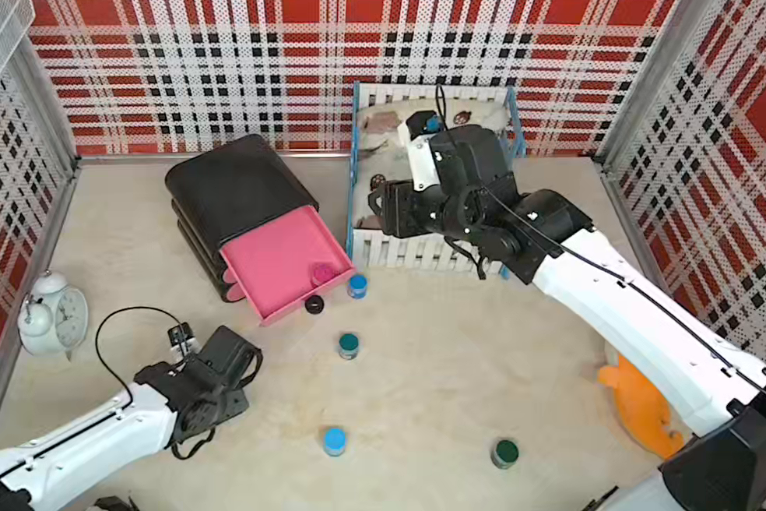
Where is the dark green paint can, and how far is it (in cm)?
(504, 455), 81.4 cm
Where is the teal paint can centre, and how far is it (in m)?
(348, 344), 0.941 m
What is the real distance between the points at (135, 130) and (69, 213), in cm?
23.8
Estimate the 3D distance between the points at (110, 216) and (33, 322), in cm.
33.9
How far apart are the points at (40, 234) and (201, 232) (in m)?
0.45
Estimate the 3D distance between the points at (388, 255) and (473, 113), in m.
0.30
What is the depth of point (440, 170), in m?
0.59
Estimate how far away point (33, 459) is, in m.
0.47
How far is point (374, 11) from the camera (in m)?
1.02
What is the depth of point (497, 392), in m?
0.91
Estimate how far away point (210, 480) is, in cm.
82.7
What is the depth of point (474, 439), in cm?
85.9
